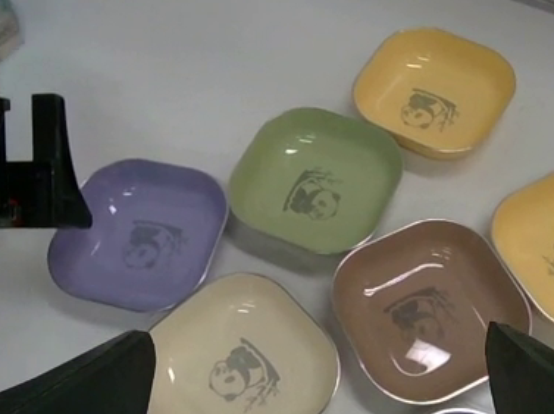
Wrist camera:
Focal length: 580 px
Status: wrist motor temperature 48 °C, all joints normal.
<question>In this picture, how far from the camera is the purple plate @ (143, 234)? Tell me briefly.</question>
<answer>Seen from the camera, the purple plate @ (143, 234) lies at a depth of 0.552 m.</answer>
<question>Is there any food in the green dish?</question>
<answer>No, the green dish has no food in it.</answer>
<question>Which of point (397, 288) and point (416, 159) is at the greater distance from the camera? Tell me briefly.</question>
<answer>Of point (397, 288) and point (416, 159), the more distant from the viewpoint is point (416, 159).</answer>
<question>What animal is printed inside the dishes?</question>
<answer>Panda</answer>
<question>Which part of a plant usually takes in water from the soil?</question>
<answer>The roots</answer>
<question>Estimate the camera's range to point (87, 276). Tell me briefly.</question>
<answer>Relative to the camera, point (87, 276) sits at a depth of 0.535 m.</answer>
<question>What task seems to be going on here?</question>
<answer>A gripper seems to be picking up or arranging small colored dishes on a table.</answer>
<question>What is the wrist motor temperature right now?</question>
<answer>48 °C</answer>
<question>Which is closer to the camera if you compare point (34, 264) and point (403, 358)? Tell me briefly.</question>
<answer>Of point (34, 264) and point (403, 358), nearest the camera position is point (403, 358).</answer>
